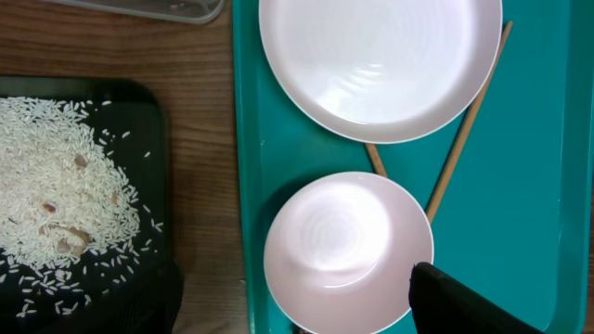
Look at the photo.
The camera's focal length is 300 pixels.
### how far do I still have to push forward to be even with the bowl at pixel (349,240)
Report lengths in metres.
About 0.126 metres, forward only.

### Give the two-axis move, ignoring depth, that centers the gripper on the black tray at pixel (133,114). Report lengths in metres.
Move the gripper 0.124 metres left and 0.008 metres up.

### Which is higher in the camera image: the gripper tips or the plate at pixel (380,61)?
The plate at pixel (380,61) is higher in the camera image.

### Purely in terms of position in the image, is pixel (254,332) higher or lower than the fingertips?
In the image, pixel (254,332) appears lower than the fingertips.

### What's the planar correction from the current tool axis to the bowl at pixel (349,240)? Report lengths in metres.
To center the bowl at pixel (349,240) on the tool axis, the gripper moves 0.043 metres right and 0.092 metres down.

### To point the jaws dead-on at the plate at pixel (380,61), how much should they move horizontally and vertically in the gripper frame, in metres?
To center the plate at pixel (380,61) on the tool axis, the gripper moves 0.067 metres right and 0.042 metres up.

